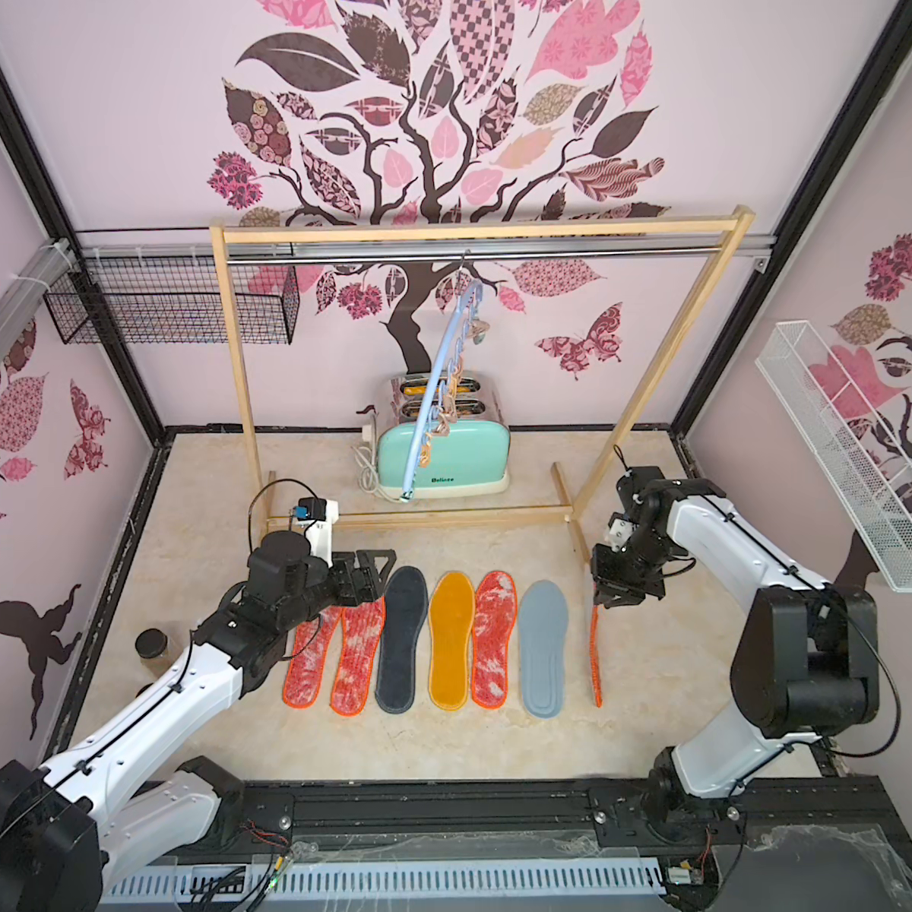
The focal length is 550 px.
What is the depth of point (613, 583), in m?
0.78
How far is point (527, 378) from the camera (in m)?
1.19
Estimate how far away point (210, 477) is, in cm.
118.5
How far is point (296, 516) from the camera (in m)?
0.70
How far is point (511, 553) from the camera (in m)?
1.04
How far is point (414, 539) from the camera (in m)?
1.06
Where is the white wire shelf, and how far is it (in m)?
(904, 526), 0.682 m
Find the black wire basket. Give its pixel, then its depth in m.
(153, 311), 1.076 m
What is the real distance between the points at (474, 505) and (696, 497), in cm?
50.5
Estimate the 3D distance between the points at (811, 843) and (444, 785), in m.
0.49
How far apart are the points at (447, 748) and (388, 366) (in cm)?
68.6
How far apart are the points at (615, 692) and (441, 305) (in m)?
0.74
